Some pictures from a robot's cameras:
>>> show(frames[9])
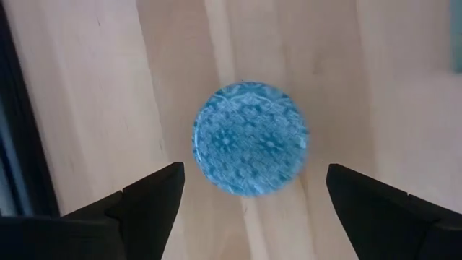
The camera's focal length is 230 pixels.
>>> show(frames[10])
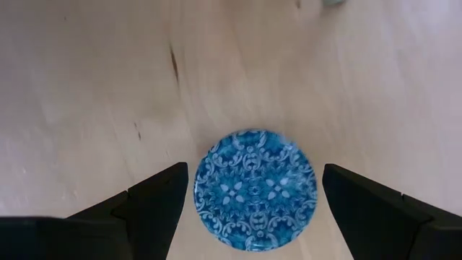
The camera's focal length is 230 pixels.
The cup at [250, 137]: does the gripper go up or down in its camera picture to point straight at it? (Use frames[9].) Shift up.
